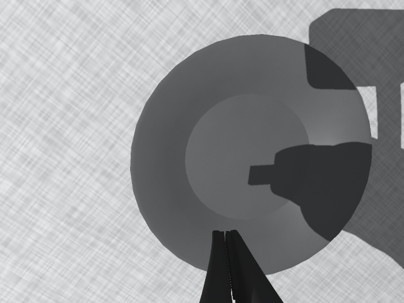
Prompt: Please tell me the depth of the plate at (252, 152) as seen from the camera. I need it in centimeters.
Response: 21.7

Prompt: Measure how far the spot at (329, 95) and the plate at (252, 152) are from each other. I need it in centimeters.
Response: 6.2

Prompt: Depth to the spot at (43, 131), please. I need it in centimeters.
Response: 19.9

